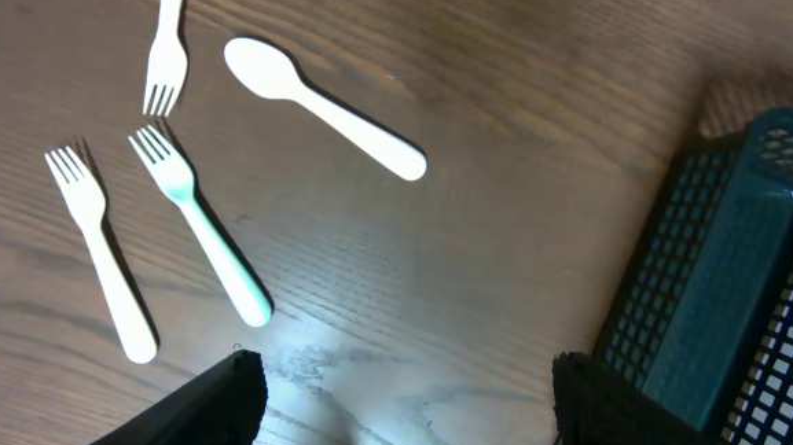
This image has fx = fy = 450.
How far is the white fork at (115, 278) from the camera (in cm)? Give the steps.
Real size ≈ 16.5 cm
Edges: (63, 149), (149, 360)
Size in the image = √((149 − 63)² + (360 − 149)²) = 228 px
Distance from the camera = focal length × real size / size in the image = 450 × 16.5 / 228 = 32.6 cm
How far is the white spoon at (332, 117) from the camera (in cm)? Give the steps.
Real size ≈ 16.5 cm
Edges: (227, 43), (419, 179)
Size in the image = √((419 − 227)² + (179 − 43)²) = 235 px
Distance from the camera = focal length × real size / size in the image = 450 × 16.5 / 235 = 31.6 cm
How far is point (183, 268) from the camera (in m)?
0.326
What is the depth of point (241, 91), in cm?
31.8
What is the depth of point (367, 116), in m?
0.321
